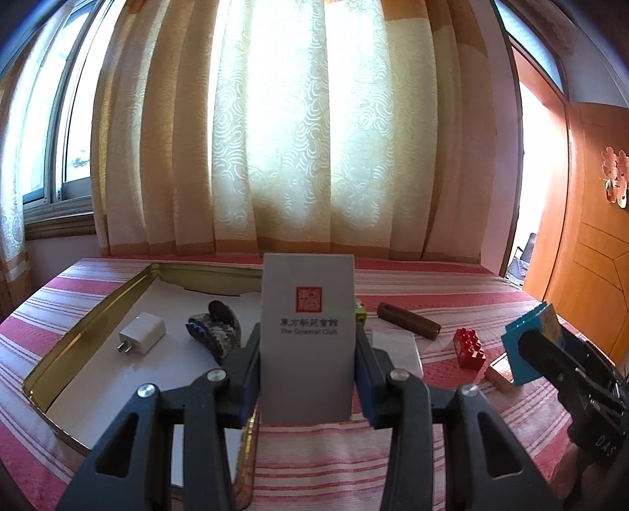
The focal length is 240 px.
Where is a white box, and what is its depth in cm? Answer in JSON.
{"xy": [308, 337], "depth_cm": 9.5}
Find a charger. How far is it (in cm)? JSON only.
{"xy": [142, 332], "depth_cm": 20.2}
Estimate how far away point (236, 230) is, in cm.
47.9
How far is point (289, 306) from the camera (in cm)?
9.8
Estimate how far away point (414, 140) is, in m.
0.468
